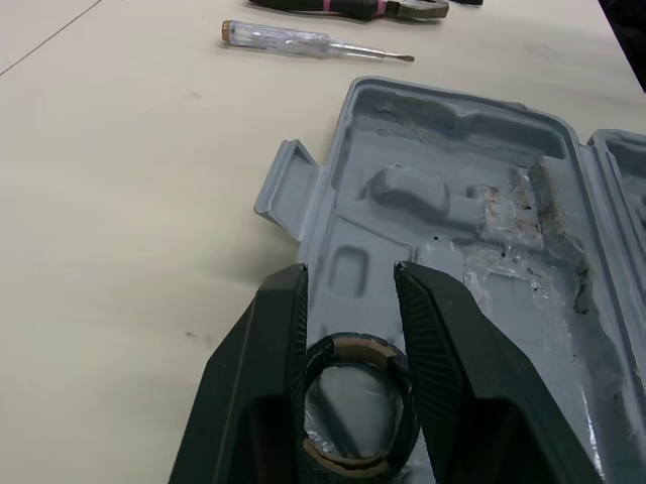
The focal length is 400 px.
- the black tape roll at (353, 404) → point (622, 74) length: 316 millimetres
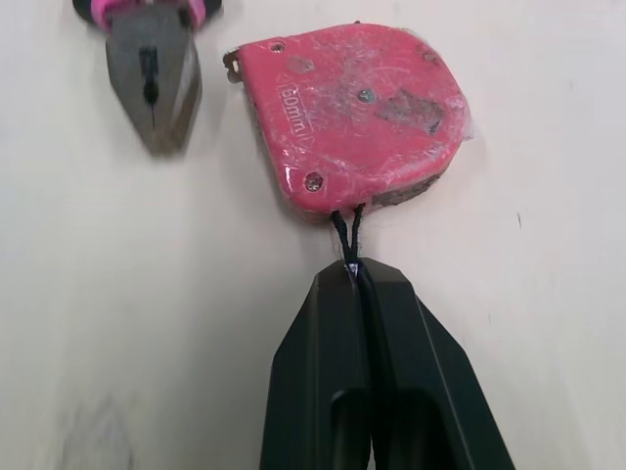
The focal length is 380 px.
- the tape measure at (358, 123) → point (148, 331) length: 75 millimetres
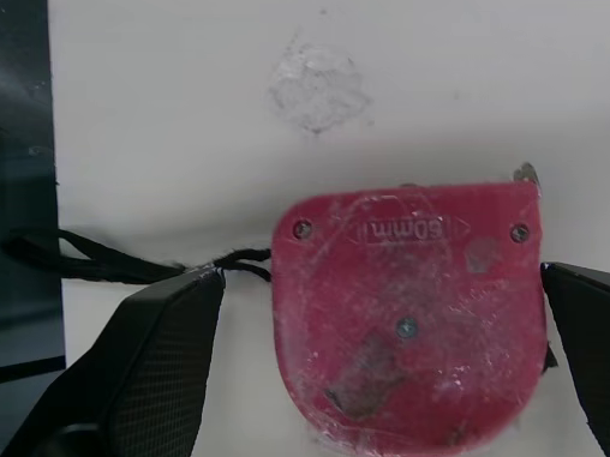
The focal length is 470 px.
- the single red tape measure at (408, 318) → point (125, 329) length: 50 millimetres
